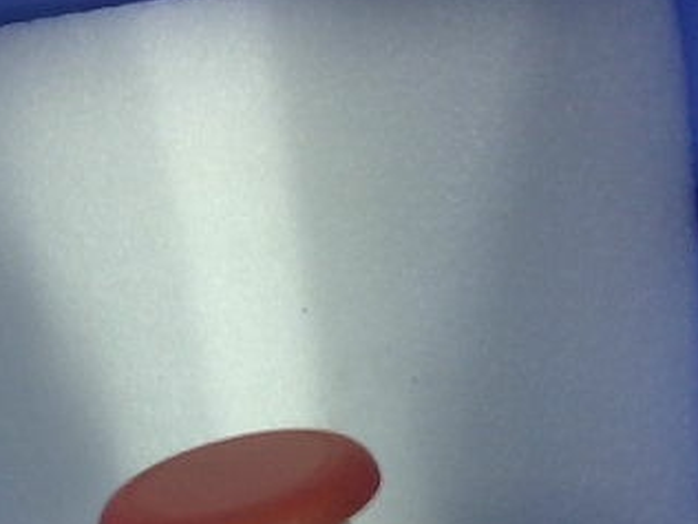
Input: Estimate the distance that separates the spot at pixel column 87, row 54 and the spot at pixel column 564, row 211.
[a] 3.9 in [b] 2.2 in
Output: a
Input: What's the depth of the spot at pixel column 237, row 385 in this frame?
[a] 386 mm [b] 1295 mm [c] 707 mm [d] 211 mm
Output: d
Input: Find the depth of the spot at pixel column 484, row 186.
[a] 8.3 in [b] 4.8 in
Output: a
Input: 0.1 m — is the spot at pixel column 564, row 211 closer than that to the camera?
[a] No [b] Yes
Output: a
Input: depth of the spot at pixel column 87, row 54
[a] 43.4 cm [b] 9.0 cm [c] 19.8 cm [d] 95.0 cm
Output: c
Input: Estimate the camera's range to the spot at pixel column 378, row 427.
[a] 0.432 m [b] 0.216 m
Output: b
